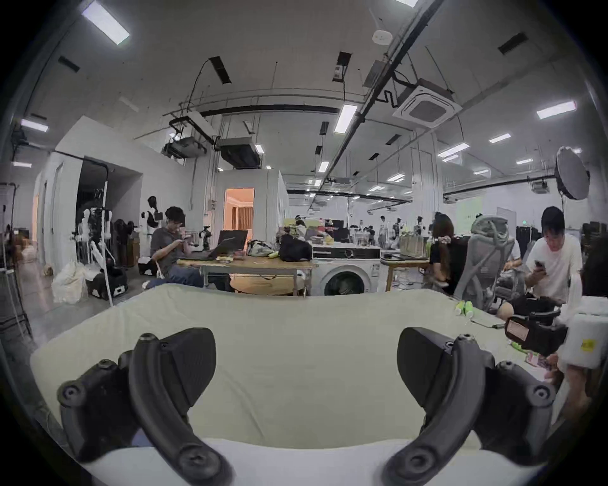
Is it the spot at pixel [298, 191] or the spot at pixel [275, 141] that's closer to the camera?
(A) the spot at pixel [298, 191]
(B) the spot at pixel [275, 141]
(B)
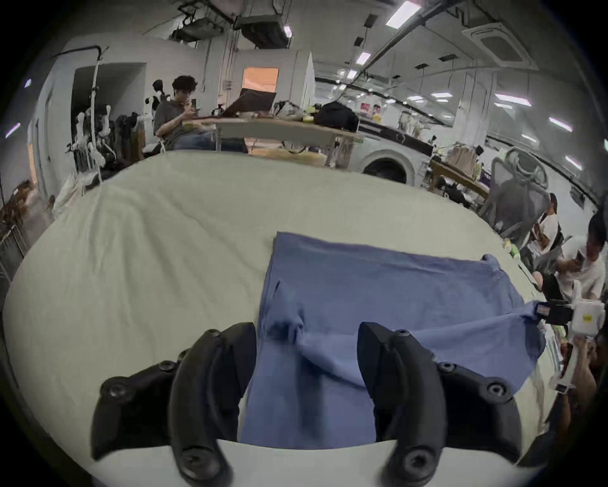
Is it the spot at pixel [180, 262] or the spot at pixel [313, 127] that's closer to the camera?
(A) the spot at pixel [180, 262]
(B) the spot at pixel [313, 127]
(A)
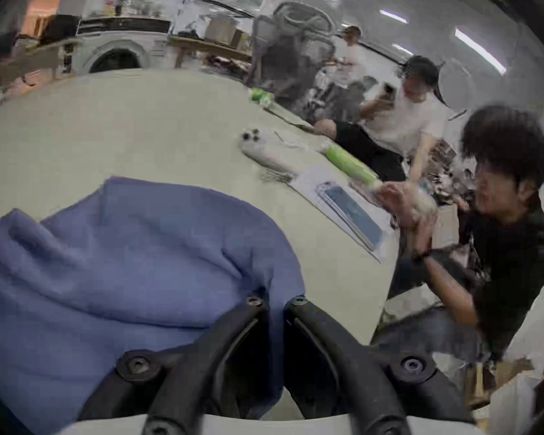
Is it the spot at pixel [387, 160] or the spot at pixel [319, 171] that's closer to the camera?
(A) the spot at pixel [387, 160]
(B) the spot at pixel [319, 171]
(B)
